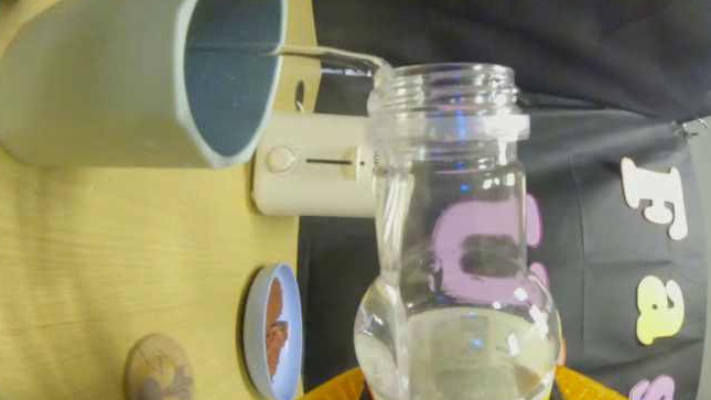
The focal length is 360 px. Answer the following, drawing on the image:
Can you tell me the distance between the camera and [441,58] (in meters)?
1.051

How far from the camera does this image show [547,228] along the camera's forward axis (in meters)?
0.951

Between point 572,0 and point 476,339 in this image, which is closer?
point 476,339

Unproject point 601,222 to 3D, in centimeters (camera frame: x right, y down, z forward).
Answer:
(78.8, 7.6, 97.6)

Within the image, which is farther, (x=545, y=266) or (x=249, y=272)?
(x=545, y=266)

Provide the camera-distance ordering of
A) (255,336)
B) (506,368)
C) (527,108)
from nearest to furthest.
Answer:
(506,368) < (255,336) < (527,108)

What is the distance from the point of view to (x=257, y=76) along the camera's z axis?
0.159 meters

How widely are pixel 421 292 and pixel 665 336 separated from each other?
1.328 meters

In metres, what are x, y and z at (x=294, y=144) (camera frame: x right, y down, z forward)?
(-0.084, -0.084, 0.480)

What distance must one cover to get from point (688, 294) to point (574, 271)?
1.933 ft

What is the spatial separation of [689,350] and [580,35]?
1.346 m

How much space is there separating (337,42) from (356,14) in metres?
0.142

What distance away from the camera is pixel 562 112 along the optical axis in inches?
45.50

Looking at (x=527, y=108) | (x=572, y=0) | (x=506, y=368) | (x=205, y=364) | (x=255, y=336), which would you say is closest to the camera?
(x=506, y=368)

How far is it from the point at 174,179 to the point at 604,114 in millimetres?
1518

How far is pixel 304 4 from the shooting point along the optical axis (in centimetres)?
74.8

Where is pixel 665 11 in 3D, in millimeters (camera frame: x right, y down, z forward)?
(742, -619, 562)

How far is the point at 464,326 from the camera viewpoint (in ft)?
0.287

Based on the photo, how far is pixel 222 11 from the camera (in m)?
0.134

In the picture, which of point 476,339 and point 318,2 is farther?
point 318,2

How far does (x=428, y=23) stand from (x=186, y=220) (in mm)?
883

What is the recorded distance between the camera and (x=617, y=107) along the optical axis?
120.5cm

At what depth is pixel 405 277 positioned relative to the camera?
0.316 ft
